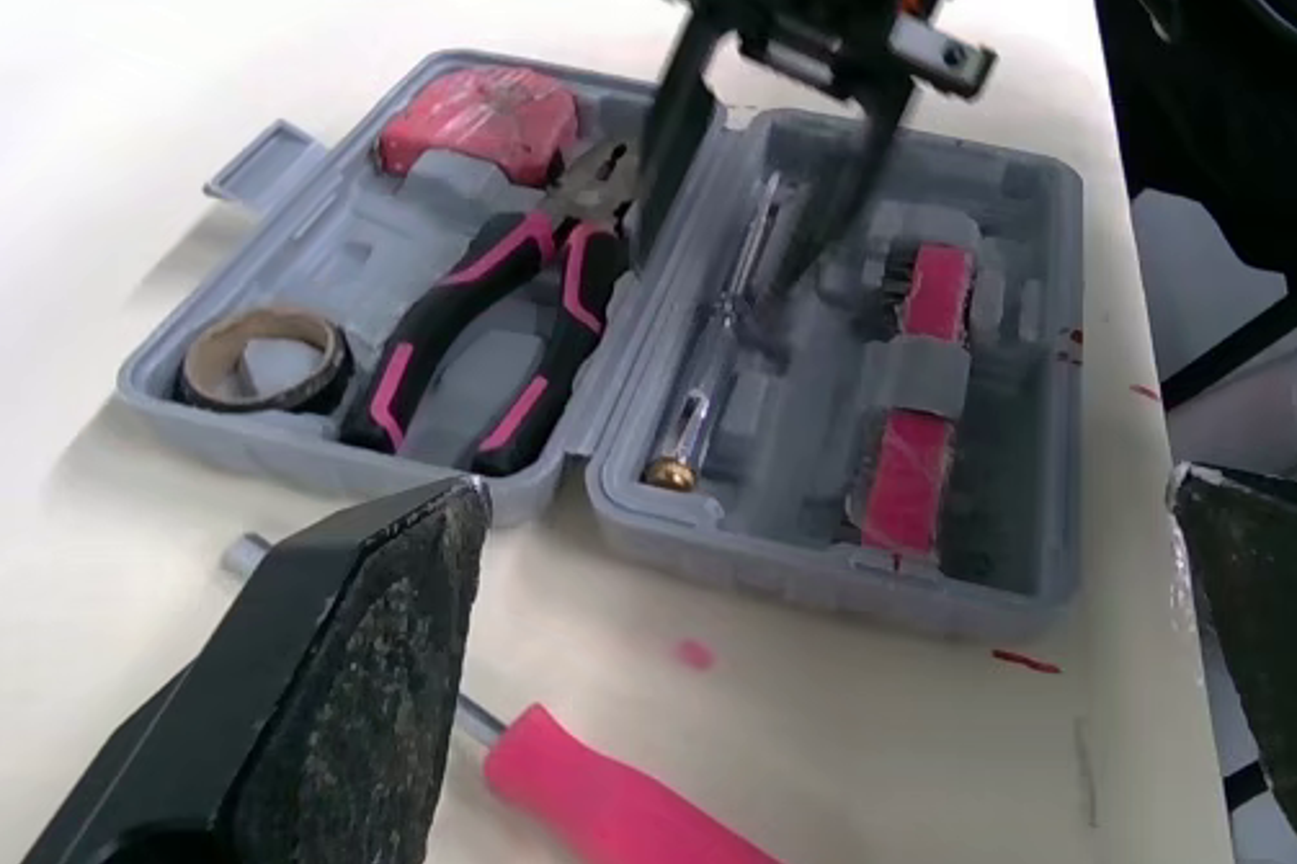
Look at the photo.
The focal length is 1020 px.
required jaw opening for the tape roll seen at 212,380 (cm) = 4
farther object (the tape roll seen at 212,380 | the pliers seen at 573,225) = pliers
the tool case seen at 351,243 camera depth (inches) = 12
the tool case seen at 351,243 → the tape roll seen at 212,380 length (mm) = 68
